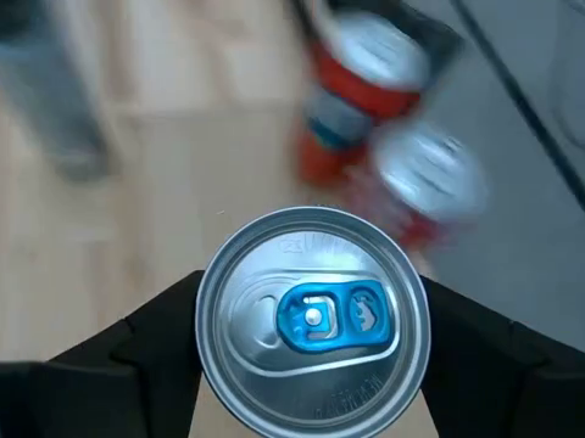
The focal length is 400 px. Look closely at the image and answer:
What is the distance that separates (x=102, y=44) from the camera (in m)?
0.427

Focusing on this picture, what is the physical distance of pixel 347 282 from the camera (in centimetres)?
8.8

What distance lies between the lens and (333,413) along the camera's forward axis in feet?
0.265

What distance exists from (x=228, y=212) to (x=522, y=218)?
4.744ft

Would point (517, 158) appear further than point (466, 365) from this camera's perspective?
Yes

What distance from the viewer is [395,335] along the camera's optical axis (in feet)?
0.282

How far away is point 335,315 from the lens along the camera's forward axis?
0.282ft

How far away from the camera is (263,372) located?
82 mm

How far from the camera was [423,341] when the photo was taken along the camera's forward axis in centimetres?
8.5

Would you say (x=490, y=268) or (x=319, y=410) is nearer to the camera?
(x=319, y=410)

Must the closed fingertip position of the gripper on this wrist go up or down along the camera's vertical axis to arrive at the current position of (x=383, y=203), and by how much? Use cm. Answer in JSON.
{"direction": "up", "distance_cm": 2.7}

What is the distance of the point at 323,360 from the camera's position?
0.273 feet

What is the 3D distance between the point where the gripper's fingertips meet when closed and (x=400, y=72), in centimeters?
17.8

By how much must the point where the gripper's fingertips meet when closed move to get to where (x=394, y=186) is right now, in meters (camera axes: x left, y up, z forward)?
(-0.048, 0.036, 0.098)

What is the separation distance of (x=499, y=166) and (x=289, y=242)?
5.527ft

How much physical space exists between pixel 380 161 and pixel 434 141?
0.104 ft

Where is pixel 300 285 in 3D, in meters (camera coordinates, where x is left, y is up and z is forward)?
(-0.002, -0.014, 0.087)

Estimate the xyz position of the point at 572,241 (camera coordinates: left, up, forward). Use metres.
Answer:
(-0.990, -0.081, 1.460)

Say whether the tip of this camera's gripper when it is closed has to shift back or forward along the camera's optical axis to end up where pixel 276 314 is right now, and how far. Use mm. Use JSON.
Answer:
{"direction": "back", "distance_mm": 25}

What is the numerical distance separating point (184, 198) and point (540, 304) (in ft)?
4.477

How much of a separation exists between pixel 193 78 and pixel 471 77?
1.688 m

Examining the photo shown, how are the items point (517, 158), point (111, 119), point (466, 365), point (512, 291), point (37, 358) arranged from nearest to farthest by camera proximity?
point (466, 365), point (37, 358), point (111, 119), point (512, 291), point (517, 158)

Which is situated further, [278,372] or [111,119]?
[111,119]

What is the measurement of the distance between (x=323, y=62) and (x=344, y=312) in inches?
8.28

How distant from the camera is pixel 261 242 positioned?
3.57 inches

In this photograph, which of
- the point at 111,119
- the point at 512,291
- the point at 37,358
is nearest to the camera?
the point at 37,358

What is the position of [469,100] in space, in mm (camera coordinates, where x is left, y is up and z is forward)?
(-742, 500, 1712)
